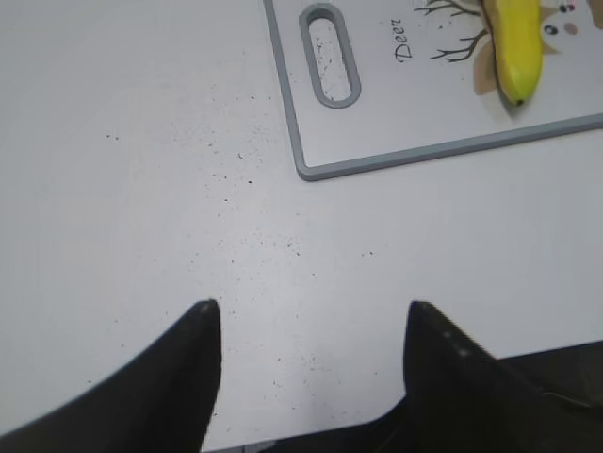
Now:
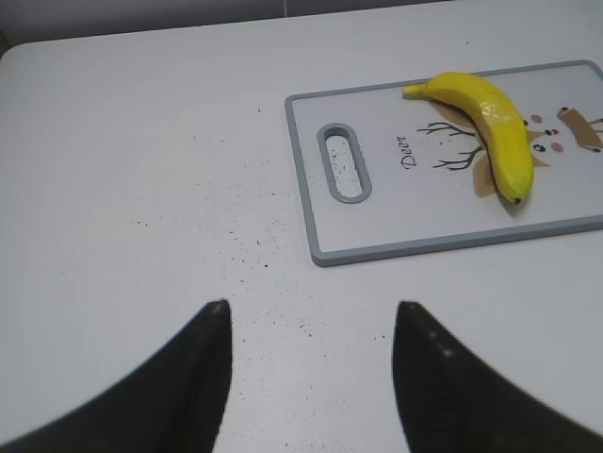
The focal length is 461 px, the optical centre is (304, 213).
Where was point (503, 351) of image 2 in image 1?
[489, 264]
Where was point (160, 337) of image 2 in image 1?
[147, 261]
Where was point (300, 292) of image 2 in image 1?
[286, 209]
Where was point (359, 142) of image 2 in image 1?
[347, 27]
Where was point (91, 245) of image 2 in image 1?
[61, 164]
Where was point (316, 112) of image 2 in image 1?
out of view
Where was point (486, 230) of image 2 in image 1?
[483, 135]
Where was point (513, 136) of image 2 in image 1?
[522, 20]
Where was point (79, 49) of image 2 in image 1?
out of view
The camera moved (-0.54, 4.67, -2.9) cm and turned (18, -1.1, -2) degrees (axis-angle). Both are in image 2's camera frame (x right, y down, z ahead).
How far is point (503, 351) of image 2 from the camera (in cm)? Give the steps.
Match in image 1: (489, 264)
Lens distortion: small
Without the rotation = (489, 264) rotated by (-18, 1.1, 2) degrees = (513, 430)
Shift in y = 430 - 351 = 79 px
Pixels from centre = 430 - 213 = 217 px
Depth = (focal length × move down - pixels from centre × move ahead) / shift = (461 × 4.67 - 217 × (-2.9)) / 79 = (2152.87 - (-629.3)) / 79 = 2782.17 / 79 = 35.2 cm
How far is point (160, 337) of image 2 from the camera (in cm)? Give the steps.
Match in image 1: (147, 261)
Lens distortion: small
Without the rotation = (147, 261) rotated by (-18, 1.1, 2) degrees = (140, 411)
Shift in y = 411 - 337 = 74 px
Pixels from centre = 411 - 213 = 198 px
Depth = (focal length × move down - pixels from centre × move ahead) / shift = (461 × 4.67 - 198 × (-2.9)) / 74 = (2152.87 - (-574.2)) / 74 = 2727.07 / 74 = 36.9 cm
